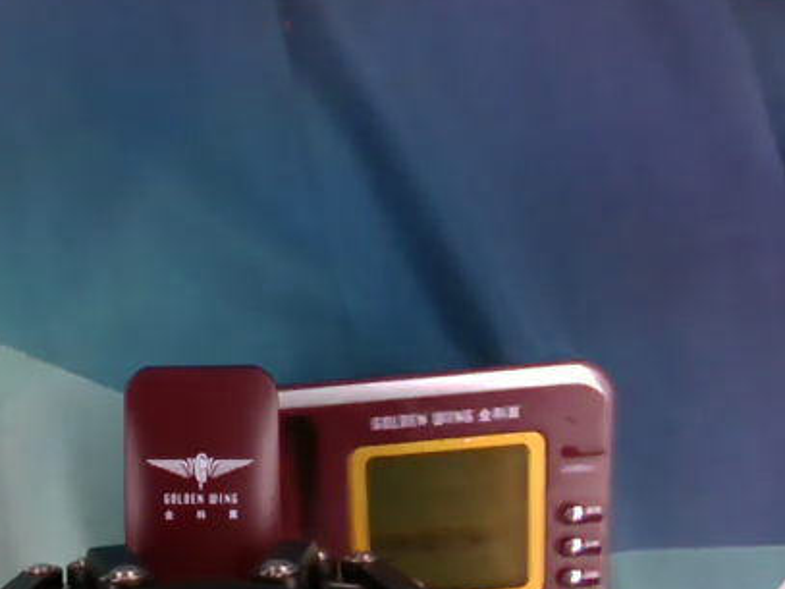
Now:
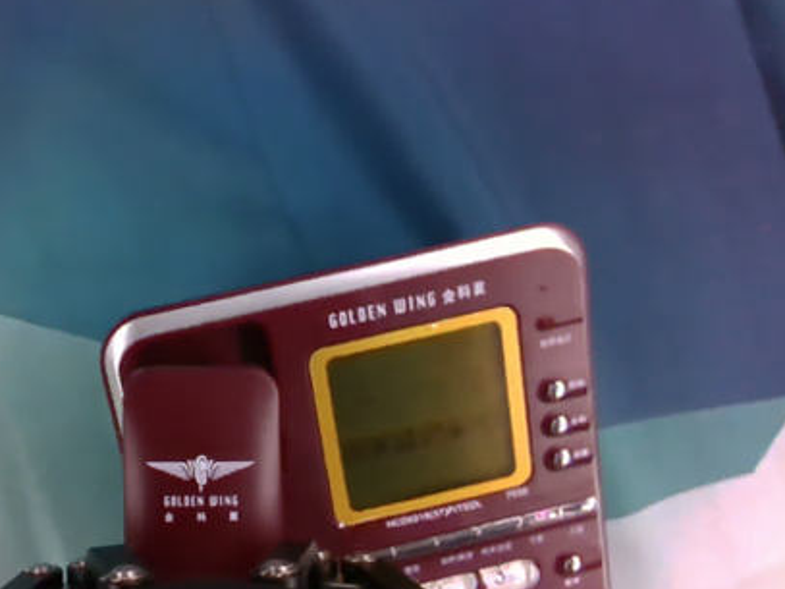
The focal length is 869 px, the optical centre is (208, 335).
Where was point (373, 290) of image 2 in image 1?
[416, 401]
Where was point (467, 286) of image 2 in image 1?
[503, 409]
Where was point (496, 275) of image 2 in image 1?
[530, 402]
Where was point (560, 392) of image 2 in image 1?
[577, 516]
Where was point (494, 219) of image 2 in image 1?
[534, 345]
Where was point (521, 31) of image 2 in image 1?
[577, 180]
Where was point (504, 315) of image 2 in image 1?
[533, 439]
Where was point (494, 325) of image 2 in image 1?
[523, 447]
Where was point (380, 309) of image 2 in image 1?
[421, 419]
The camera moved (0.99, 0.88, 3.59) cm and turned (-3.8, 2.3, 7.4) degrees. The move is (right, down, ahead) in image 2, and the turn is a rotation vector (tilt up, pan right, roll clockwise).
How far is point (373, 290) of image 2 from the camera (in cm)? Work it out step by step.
In image 1: (416, 401)
Lens distortion: small
Corrected for the turn = (416, 401) rotated by (3.8, -2.3, -7.4) degrees = (382, 318)
Shift in y = 318 - 290 = 28 px
Pixels from centre = 318 - 335 = -17 px
Depth = (focal length · move down - pixels from centre · move ahead) / shift = (869 · 0.88 - (-17) · 3.59) / 28 = (764.72 - (-61.03)) / 28 = 825.75 / 28 = 29.5 cm
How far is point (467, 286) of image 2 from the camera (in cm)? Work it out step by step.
In image 1: (503, 409)
Lens distortion: small
Corrected for the turn = (503, 409) rotated by (3.8, -2.3, -7.4) degrees = (467, 315)
Shift in y = 315 - 286 = 29 px
Pixels from centre = 315 - 335 = -20 px
Depth = (focal length · move down - pixels from centre · move ahead) / shift = (869 · 0.88 - (-20) · 3.59) / 29 = (764.72 - (-71.8)) / 29 = 836.52 / 29 = 28.8 cm
